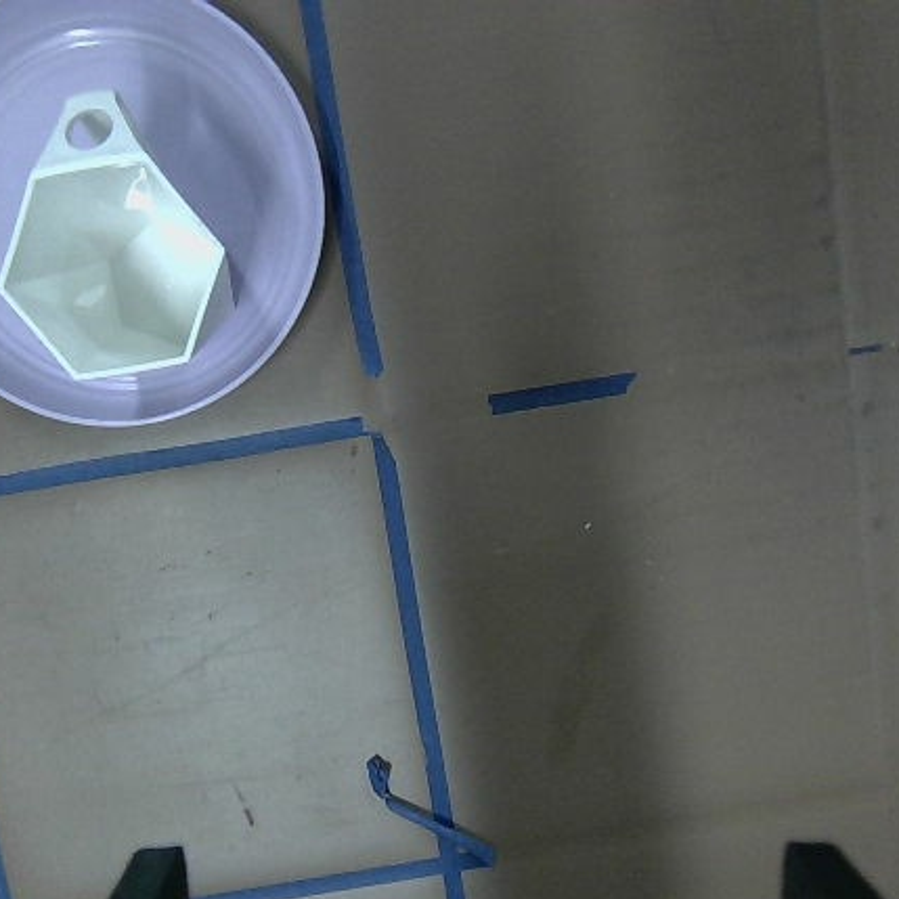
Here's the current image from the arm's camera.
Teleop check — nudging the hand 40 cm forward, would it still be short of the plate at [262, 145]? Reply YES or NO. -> NO
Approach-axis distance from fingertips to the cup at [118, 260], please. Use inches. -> 11.4 in
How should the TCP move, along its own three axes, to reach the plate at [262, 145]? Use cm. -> 8.4 cm to the left, 19.5 cm up, 31.8 cm forward
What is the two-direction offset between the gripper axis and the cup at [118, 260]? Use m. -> 0.145 m to the left, 0.138 m up
